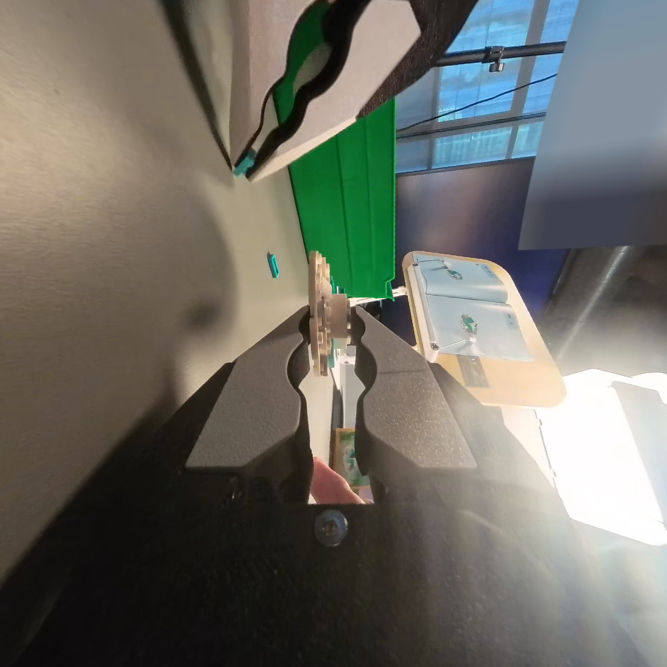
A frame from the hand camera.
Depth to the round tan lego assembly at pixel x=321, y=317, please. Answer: 12.0 cm
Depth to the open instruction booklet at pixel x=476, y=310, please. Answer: 51.4 cm
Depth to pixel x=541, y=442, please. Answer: 61.4 cm
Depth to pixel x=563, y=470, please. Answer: 56.0 cm
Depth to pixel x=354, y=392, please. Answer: 179.8 cm
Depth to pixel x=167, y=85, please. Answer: 10.6 cm
